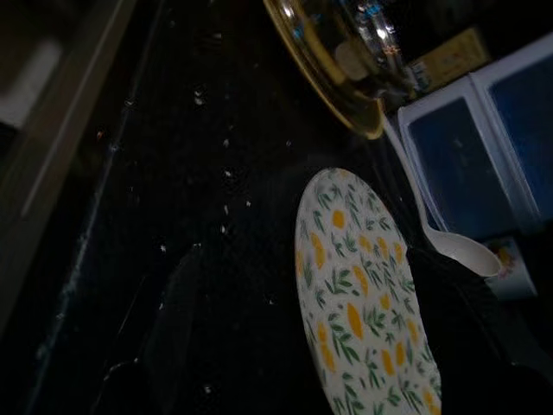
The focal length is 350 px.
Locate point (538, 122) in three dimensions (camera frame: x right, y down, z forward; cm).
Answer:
(33.2, -9.5, 43.6)

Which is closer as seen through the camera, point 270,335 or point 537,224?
point 270,335

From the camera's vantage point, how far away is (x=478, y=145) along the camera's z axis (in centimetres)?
43.5

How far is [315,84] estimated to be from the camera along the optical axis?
25.9cm

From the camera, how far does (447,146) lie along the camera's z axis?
0.459 metres

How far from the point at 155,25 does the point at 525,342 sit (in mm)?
182

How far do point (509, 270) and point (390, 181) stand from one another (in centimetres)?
22.7

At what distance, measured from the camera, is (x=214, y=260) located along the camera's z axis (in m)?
0.143

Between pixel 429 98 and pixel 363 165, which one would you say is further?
pixel 429 98

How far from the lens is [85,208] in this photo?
11.2 centimetres

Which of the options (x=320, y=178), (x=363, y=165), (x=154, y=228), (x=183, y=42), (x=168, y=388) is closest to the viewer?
(x=168, y=388)

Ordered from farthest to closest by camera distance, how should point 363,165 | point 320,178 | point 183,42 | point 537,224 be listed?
point 537,224 → point 363,165 → point 320,178 → point 183,42

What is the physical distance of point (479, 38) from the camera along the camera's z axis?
0.607m

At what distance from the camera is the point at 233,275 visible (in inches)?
5.83

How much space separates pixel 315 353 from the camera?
160 millimetres

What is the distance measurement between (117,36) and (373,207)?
8.59 inches

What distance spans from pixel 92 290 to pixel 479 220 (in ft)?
1.619

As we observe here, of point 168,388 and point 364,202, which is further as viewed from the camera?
point 364,202

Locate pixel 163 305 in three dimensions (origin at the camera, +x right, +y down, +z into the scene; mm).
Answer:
(-24, 23, 75)

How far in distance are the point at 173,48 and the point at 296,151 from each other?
0.320 ft

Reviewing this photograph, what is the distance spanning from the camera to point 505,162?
394 mm

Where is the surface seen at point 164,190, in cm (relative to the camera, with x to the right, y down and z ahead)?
(-4.3, -0.3, 13.6)

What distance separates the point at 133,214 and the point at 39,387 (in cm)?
5.5
